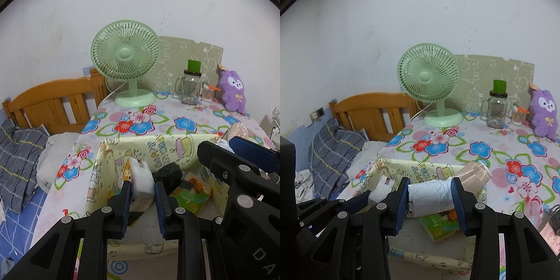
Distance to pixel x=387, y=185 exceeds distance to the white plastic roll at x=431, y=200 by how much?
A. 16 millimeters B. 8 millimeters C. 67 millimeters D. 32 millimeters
C
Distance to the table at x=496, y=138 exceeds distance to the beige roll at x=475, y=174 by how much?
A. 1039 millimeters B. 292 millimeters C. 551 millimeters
B
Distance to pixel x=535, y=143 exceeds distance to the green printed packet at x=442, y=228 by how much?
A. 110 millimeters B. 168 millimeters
B
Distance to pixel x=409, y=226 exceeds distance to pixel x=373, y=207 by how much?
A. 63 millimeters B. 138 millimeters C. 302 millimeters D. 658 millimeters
B
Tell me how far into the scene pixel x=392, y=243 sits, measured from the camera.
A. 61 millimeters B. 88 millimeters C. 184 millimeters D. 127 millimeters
C
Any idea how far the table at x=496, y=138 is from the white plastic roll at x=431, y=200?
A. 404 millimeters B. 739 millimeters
A
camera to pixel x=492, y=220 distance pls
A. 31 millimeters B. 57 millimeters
B
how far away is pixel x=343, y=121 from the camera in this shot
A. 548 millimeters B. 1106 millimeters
B
